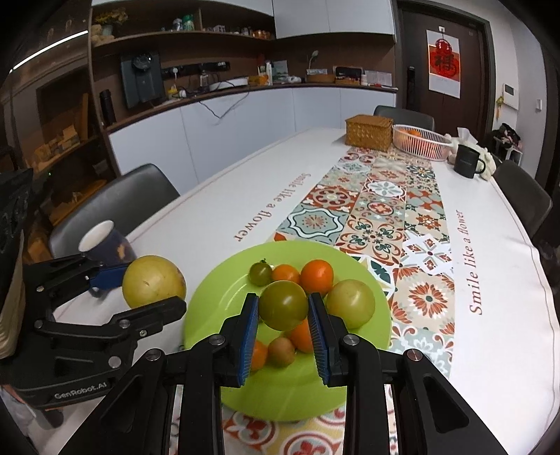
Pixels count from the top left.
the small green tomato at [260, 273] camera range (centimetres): 25.0
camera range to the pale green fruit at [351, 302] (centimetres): 18.6
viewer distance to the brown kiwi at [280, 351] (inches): 6.8
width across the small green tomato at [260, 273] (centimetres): 2.8
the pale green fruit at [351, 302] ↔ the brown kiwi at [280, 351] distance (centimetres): 7.7
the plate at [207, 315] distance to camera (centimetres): 22.2
